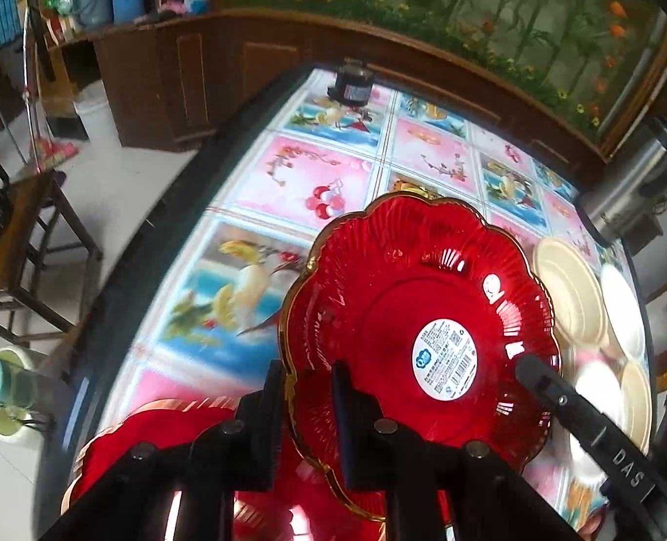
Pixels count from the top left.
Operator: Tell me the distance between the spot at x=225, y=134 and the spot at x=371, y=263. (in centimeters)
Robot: 29.0 cm
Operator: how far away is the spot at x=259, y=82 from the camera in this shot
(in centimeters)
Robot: 110.2 cm
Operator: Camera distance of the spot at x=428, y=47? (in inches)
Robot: 33.6 in
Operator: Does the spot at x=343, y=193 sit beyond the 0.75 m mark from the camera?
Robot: No
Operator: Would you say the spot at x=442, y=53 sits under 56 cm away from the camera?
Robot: No
